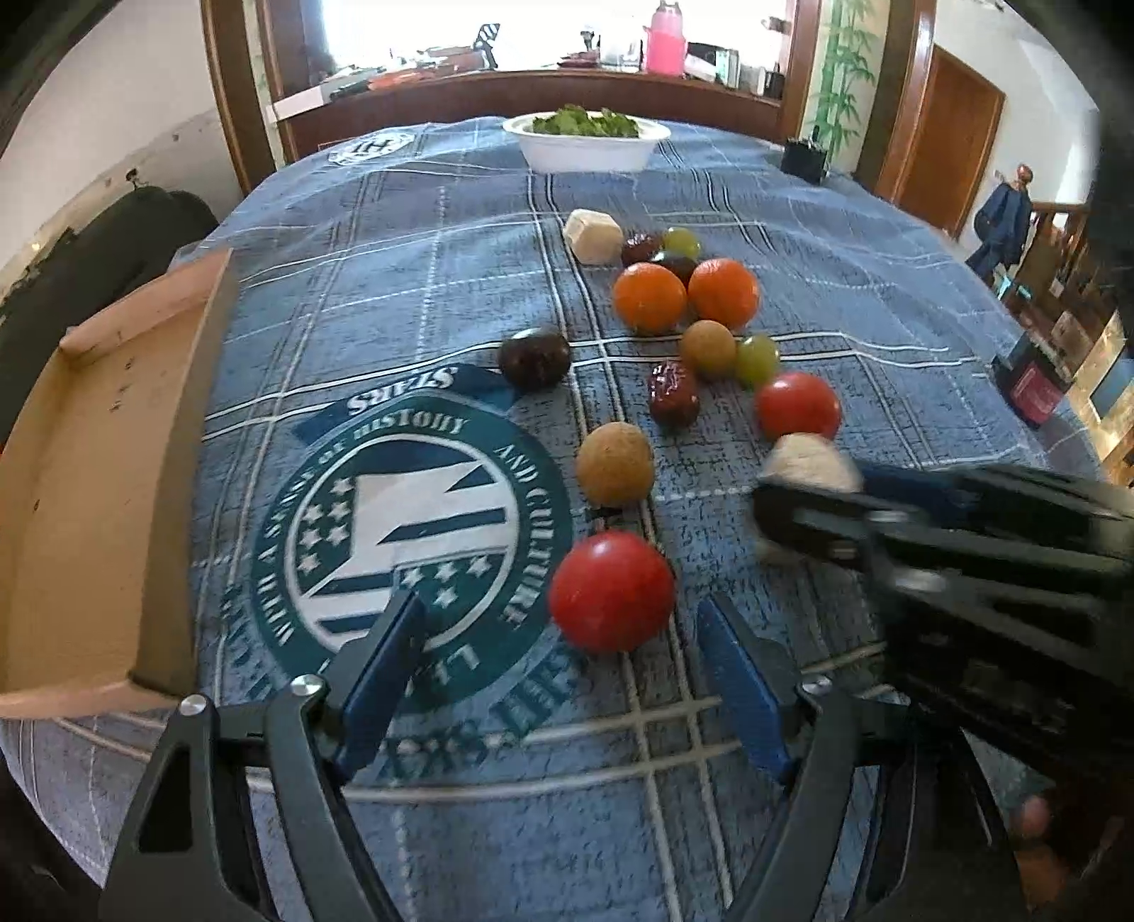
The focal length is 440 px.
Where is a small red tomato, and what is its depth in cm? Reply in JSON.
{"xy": [612, 596], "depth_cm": 10.3}
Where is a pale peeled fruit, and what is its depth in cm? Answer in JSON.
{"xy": [592, 235], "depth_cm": 21.7}
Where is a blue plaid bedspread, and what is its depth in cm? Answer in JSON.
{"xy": [537, 782], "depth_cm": 9.5}
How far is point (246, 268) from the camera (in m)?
0.255
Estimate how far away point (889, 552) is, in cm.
6.7
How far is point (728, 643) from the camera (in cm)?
9.0
